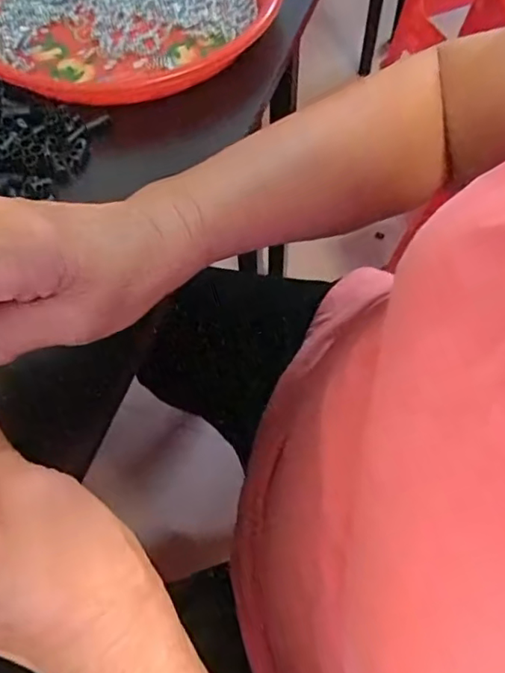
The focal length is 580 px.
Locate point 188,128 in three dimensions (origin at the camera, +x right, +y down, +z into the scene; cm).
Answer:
(-4.6, -14.9, 40.2)

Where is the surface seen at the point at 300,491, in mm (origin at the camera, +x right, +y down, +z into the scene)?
(24, 79, 308)

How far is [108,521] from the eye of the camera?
0.713 ft

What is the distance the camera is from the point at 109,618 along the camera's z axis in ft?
0.662

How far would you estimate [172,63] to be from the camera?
0.402 metres

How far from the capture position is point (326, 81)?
151.8 cm

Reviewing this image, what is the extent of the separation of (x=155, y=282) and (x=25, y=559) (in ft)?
0.381

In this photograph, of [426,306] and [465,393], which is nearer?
[465,393]

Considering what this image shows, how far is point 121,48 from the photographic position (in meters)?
0.411

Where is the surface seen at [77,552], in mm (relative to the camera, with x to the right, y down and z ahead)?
(-60, 73, 201)

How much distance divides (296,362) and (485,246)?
0.830 ft

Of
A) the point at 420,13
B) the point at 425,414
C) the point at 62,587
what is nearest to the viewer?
the point at 62,587

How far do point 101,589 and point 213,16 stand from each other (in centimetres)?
40.3

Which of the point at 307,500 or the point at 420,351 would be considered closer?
the point at 420,351

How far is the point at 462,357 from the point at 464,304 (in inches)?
0.86

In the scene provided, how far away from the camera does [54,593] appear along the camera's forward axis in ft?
0.626

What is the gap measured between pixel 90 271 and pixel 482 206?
0.530 ft

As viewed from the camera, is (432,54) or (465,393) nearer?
(465,393)

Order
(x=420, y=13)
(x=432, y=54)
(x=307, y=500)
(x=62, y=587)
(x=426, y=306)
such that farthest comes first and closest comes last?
1. (x=420, y=13)
2. (x=432, y=54)
3. (x=307, y=500)
4. (x=426, y=306)
5. (x=62, y=587)

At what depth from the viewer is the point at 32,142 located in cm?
34.9

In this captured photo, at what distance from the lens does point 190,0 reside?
43.4cm

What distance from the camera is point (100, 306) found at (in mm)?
223
